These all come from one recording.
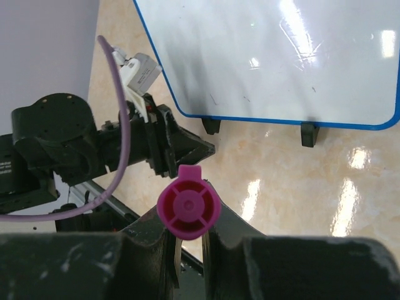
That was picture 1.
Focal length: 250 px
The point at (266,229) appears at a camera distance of 13 in.
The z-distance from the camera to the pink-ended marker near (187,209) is 3 in.
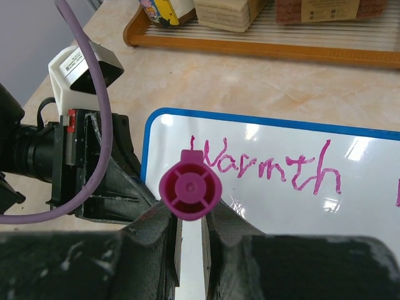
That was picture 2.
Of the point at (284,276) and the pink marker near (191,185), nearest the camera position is the point at (284,276).
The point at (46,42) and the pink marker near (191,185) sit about 28 in from each other.
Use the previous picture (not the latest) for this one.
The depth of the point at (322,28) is 8 in.
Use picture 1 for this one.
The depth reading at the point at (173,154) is 12 in.
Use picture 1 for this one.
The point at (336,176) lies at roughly 11 in from the camera.
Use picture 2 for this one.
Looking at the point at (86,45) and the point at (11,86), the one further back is the point at (11,86).
